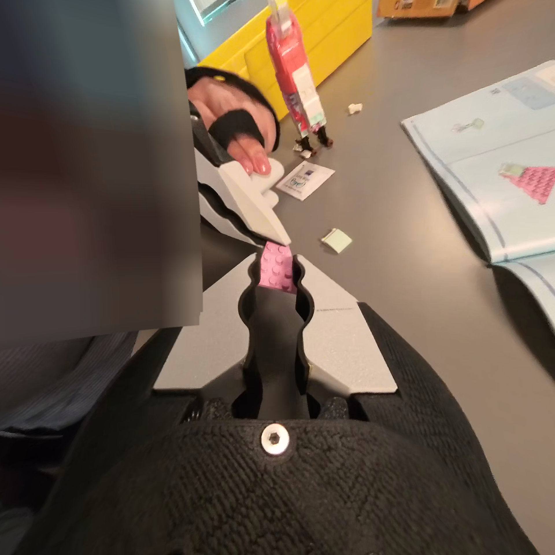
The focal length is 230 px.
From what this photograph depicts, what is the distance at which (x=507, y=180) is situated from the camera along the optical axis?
160 mm

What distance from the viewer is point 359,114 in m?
0.304

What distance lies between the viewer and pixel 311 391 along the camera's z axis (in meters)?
0.076

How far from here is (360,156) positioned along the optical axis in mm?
255

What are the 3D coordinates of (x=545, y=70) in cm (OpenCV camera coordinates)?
(24.1, -18.7, 20.9)

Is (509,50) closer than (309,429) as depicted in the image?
No

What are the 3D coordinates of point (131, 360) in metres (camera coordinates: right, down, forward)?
(-0.045, 0.026, 0.072)

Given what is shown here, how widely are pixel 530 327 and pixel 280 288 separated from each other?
13.4 cm

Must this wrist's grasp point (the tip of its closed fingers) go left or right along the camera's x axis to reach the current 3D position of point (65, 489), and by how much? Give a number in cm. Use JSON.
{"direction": "left", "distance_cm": 4.2}

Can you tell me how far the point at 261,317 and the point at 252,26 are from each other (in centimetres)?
57.9

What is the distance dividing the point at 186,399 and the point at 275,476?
0.098ft

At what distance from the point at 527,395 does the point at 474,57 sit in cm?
35.7

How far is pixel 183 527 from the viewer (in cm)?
3.9

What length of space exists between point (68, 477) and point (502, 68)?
1.364 ft

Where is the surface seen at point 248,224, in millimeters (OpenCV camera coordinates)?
(-19, -35, 156)

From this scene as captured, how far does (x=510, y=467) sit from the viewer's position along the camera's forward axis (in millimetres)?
100

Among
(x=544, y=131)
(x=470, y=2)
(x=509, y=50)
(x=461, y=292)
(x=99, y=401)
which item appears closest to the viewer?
(x=99, y=401)

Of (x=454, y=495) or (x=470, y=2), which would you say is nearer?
(x=454, y=495)

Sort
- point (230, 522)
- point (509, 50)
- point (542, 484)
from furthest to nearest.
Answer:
point (509, 50) → point (542, 484) → point (230, 522)

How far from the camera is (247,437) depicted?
0.050m

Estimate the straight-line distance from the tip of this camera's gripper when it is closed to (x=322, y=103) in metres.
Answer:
0.346

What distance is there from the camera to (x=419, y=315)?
14.7cm

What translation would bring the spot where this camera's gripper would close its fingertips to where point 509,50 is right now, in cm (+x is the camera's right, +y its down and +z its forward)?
(24.6, -22.7, 9.3)

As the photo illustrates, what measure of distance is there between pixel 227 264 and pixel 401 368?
21.0cm

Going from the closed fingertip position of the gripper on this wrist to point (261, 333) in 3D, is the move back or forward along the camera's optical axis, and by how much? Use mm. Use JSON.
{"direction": "forward", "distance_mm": 36}

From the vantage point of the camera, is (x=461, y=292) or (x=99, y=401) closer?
(x=99, y=401)

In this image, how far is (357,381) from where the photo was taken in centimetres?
6.6
